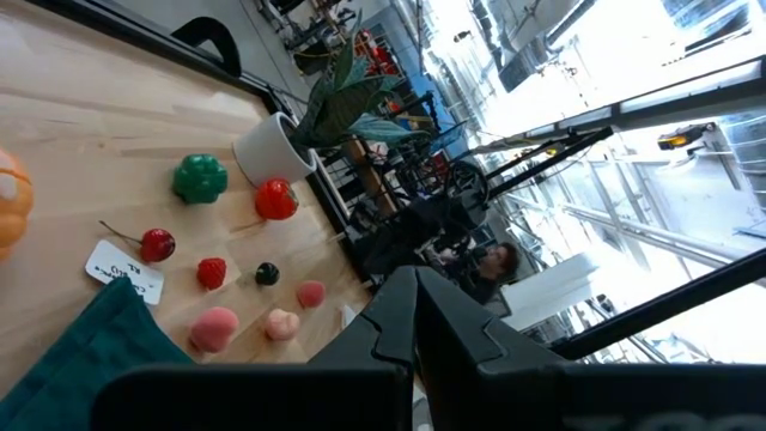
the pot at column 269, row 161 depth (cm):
51.6
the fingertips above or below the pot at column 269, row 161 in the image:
below
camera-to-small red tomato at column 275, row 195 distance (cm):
49.2
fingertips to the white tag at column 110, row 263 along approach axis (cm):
13.4
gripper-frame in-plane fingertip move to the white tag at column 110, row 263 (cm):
19.4 to the left / 6.0 down
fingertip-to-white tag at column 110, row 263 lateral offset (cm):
19.4 to the left
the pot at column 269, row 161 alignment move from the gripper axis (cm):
16.5 to the left / 4.8 down
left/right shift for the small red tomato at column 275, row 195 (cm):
15.0 to the left
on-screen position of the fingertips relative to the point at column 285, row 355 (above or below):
above
